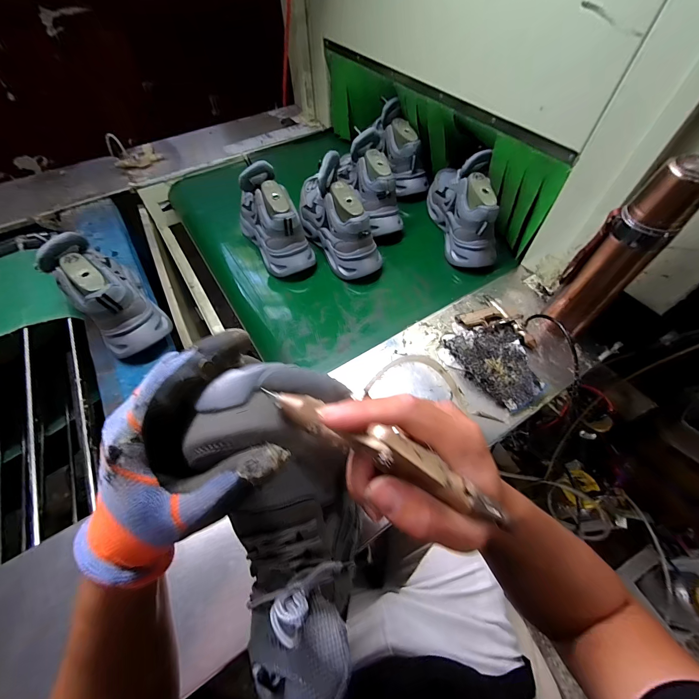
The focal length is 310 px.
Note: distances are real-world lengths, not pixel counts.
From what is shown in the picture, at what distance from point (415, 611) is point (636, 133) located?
705mm

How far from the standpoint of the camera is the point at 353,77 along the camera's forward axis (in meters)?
0.856

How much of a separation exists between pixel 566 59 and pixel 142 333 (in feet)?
2.628

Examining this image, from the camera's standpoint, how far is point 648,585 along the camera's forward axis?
830mm

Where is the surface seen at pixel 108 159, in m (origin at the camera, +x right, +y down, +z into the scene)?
(-0.716, -0.566, 0.928)

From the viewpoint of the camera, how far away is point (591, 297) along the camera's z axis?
1.596ft

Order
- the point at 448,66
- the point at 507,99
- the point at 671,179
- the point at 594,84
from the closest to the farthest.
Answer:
the point at 671,179
the point at 594,84
the point at 507,99
the point at 448,66

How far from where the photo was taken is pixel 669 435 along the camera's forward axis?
2.786 ft

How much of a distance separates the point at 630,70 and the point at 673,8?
57 mm

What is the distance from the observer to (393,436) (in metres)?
0.138

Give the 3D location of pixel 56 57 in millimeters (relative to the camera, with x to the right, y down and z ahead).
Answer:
(-1522, -1519, 1624)

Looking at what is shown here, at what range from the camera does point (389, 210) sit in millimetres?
708

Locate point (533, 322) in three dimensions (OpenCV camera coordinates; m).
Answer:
(0.346, -0.051, 0.587)

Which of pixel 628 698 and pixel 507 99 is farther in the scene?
pixel 507 99

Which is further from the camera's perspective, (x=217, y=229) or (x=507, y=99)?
(x=217, y=229)

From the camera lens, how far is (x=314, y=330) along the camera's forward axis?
1.995 ft

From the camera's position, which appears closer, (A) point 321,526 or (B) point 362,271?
(A) point 321,526

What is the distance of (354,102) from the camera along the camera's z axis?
904 millimetres

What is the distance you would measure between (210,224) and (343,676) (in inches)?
35.24

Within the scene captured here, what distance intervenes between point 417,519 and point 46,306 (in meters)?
0.891

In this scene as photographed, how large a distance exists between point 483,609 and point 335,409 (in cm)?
46.5

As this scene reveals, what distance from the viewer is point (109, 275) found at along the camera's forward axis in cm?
52.9

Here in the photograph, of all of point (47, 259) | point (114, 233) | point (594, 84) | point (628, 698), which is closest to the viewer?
point (628, 698)
